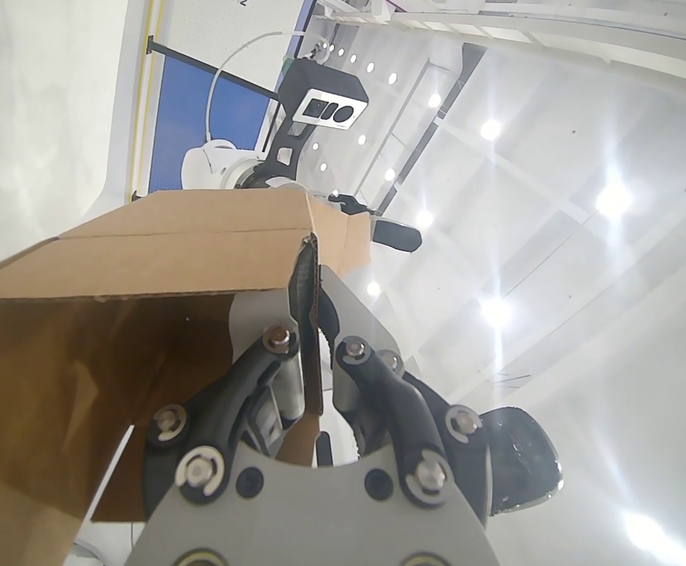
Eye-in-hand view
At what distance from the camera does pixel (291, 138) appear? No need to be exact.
Roughly 28 cm.
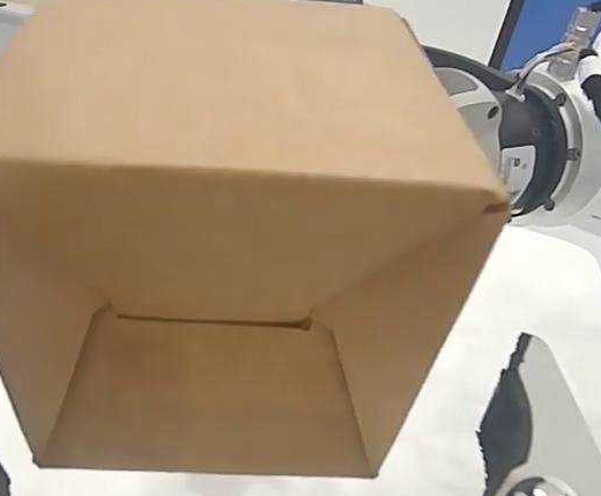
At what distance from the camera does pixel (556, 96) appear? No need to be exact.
Roughly 26 cm.
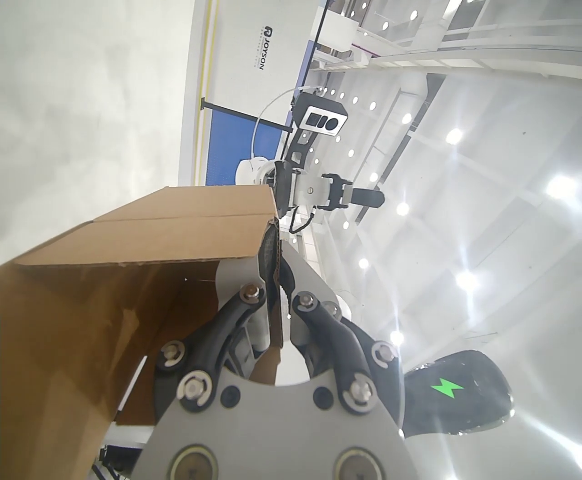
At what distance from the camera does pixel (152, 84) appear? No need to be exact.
Roughly 37 cm.
